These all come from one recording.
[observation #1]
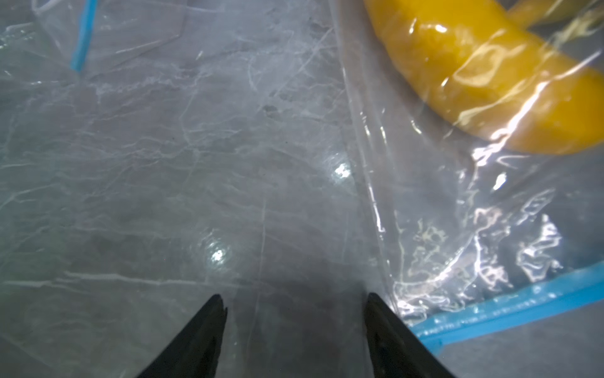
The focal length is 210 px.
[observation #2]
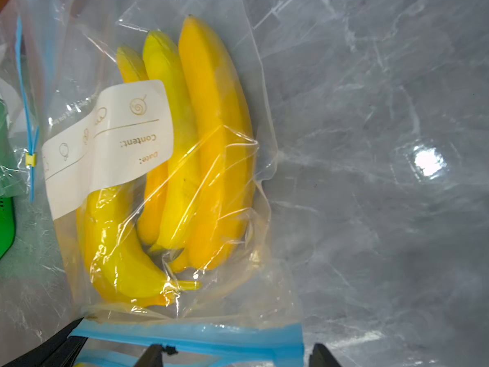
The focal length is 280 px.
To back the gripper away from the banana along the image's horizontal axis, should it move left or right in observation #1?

left

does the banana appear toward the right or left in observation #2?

left

